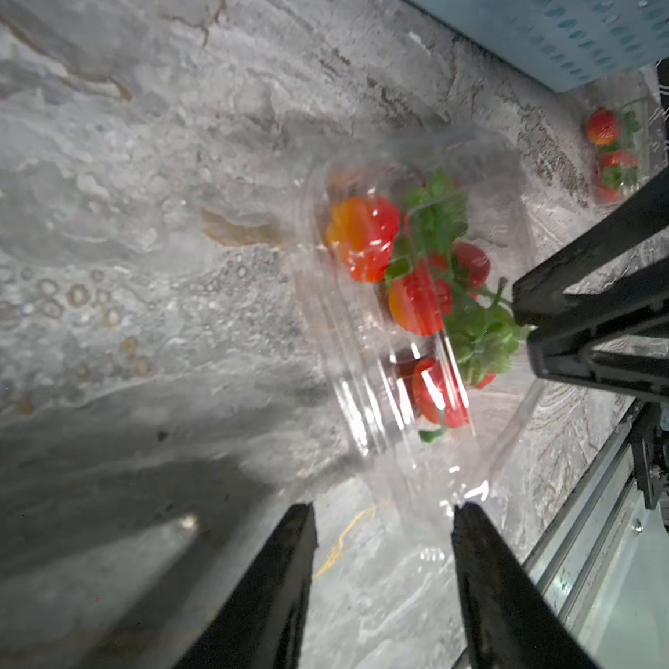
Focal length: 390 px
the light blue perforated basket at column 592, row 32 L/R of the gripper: right
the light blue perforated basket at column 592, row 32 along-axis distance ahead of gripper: 6.9 in
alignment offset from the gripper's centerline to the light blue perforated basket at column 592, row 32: 4.1 in to the right, 4.7 in up
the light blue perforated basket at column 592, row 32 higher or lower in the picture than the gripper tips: higher
